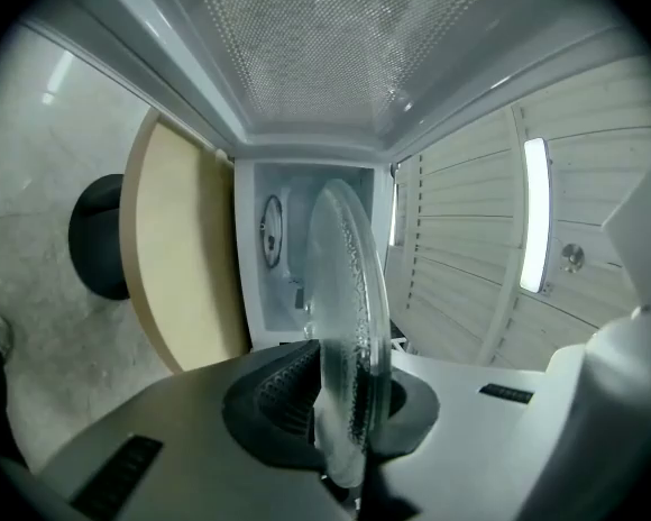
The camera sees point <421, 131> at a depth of 14 centimeters.
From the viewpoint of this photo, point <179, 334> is 14 centimeters away.
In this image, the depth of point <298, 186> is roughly 49 centimeters.
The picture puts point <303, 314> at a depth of 37 centimeters.
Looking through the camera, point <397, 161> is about 22 centimeters away.
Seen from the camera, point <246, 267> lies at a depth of 27 centimeters.
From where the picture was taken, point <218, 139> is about 16 centimeters away.
